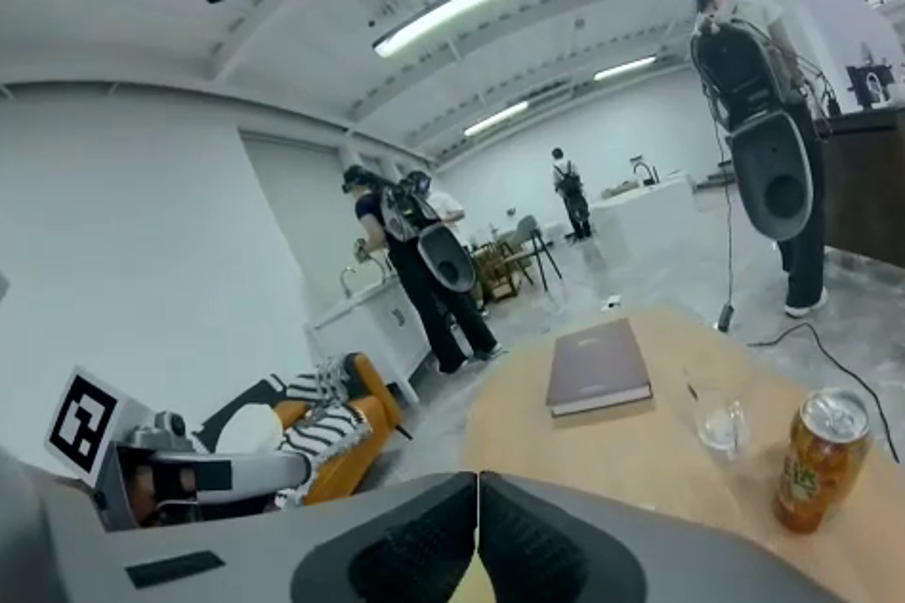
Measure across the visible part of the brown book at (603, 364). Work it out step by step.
Real size ≈ 16.6 cm
Endpoints: (550, 376), (642, 357)
Apparent size = sqrt((642 - 550)^2 + (376 - 357)^2) = 94 px
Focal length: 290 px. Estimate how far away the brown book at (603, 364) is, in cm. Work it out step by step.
Depth = focal length * real size / apparent size = 290 * 16.6 / 94 = 51.2 cm
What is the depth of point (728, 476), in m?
0.23
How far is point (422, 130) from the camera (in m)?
4.25
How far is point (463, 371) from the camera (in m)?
2.10
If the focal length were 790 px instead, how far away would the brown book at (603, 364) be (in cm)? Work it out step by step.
Depth = focal length * real size / apparent size = 790 * 16.6 / 94 = 139.5 cm
